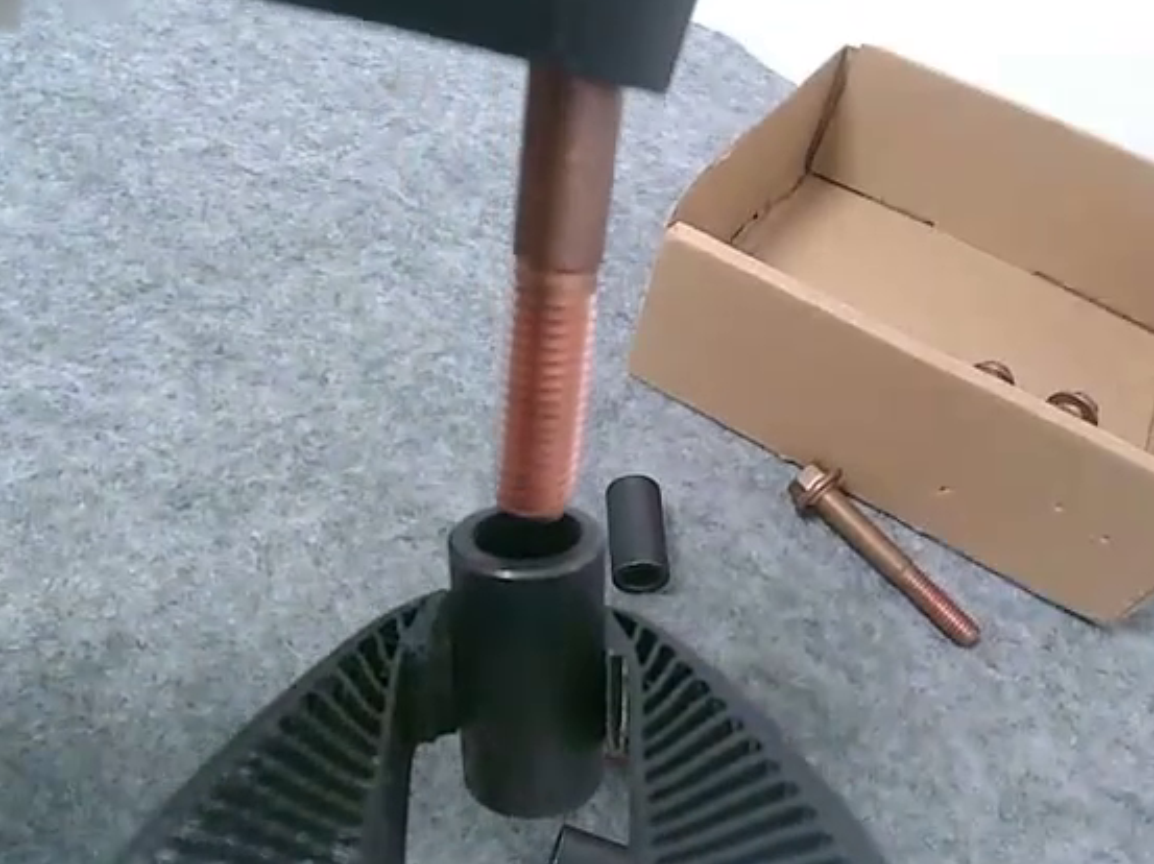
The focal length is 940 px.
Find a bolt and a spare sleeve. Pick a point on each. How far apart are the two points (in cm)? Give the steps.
Bolt: pixel (547, 372), depth ≈ 10.8 cm
Spare sleeve: pixel (641, 533), depth ≈ 28.6 cm
Gap across the image ≈ 4.0 cm
Depth gap = 28.6 - 10.8 = 17.8 cm
Total distance = √(gap across the image² + depth gap²) = √(4.0² + 17.8²) = 18.2 cm
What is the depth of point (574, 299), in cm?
10.8
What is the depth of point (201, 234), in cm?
36.1
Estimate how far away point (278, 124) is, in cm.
41.6
